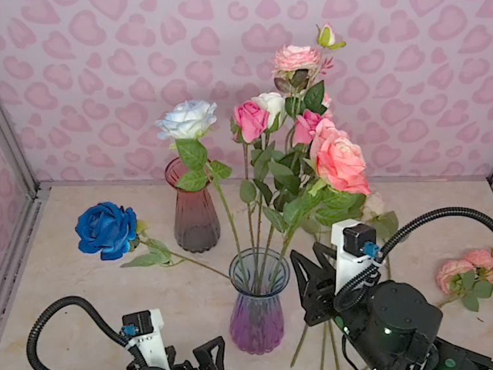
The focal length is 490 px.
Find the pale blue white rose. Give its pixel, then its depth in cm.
(187, 121), 68.4 cm
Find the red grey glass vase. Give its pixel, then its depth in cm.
(197, 224), 103.3 cm
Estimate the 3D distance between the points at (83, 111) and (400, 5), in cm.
70.4
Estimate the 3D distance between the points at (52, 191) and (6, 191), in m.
0.11
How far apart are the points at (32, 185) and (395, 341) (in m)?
1.03
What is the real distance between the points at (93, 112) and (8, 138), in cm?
21.3
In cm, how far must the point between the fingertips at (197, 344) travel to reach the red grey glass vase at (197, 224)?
34.1
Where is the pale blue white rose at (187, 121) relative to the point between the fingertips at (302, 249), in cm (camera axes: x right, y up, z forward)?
-16.3, 18.0, -0.8
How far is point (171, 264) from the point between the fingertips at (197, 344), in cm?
14.9
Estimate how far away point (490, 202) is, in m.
1.21
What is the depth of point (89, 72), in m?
1.03
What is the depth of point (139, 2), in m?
0.93
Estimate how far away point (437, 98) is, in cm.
109.0
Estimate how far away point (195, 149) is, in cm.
71.3
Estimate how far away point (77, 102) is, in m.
1.09
